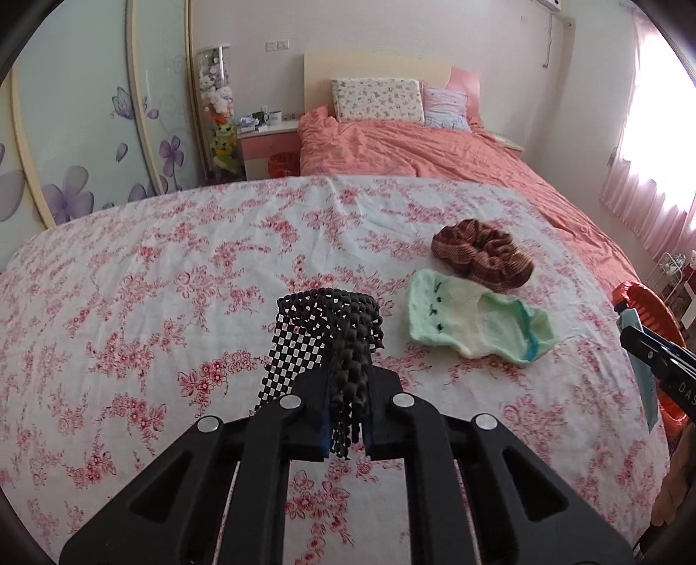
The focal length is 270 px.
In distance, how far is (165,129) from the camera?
1183mm

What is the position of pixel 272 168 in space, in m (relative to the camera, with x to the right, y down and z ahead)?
(-0.486, -0.752, 1.601)

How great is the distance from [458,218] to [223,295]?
0.895 ft

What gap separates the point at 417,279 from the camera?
0.658 ft

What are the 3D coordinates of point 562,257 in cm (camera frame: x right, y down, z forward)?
(28.6, -3.5, 26.9)

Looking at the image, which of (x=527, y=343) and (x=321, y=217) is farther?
(x=321, y=217)

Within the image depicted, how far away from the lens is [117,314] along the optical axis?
18.2 cm

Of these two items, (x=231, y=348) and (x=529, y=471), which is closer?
(x=529, y=471)

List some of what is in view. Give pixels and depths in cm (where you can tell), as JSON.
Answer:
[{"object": "floral cloth", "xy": [152, 304], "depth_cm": 19.4}, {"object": "nightstand", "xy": [267, 143], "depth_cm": 159.5}, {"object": "black mesh mat", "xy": [330, 330]}, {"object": "brown plaid scrunchie", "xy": [482, 256], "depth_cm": 21.3}, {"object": "pale green sock", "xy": [474, 325], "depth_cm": 18.5}]

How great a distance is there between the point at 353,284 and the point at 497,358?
130 millimetres

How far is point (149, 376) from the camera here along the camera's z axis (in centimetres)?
14.9

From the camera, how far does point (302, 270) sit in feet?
0.755

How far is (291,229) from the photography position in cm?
27.1

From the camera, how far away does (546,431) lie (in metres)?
0.128

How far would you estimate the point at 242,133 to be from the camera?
154.0cm

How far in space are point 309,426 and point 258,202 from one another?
299 mm

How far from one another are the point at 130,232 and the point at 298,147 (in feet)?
5.290

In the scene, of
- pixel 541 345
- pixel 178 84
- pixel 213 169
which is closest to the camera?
pixel 541 345
